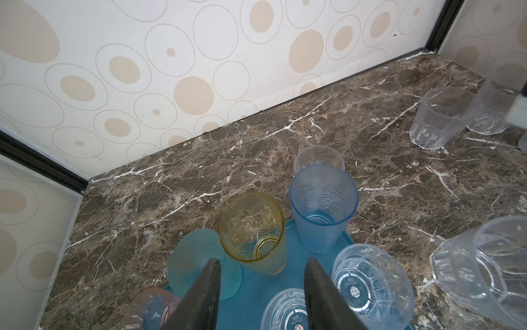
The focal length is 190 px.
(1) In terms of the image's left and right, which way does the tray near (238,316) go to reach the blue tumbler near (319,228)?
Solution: right
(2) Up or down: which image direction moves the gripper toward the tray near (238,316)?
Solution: down
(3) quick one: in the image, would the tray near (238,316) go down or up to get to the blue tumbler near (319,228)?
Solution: up
